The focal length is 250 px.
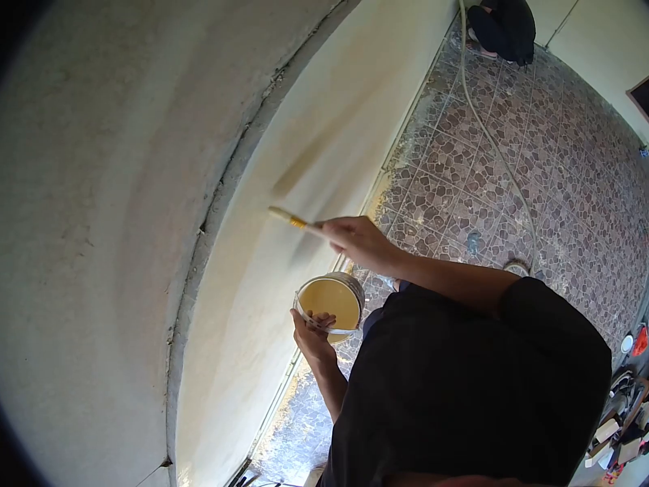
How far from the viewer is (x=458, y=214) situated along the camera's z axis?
1271mm

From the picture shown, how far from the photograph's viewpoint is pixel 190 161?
0.848 ft

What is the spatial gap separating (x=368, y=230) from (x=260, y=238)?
8.26 inches

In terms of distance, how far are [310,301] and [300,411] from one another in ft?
4.028

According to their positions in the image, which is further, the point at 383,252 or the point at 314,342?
the point at 314,342

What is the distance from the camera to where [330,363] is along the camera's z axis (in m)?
0.433

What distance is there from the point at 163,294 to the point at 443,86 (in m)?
1.780

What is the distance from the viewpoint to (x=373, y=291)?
141.4 centimetres

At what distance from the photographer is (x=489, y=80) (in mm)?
1162

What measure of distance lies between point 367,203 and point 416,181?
1.029 feet

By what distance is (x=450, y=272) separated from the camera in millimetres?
341

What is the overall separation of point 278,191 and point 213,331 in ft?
0.951

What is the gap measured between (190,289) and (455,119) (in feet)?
5.270

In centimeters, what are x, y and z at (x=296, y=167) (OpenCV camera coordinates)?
(-5.4, -14.3, 45.7)

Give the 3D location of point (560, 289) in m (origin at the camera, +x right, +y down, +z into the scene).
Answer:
(1.533, 0.305, 1.063)

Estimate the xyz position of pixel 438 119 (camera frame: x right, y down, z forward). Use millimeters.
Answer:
(686, -773, 1291)

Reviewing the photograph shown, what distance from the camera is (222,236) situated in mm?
345

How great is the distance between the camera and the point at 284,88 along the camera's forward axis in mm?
317

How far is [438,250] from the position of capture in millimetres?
1318
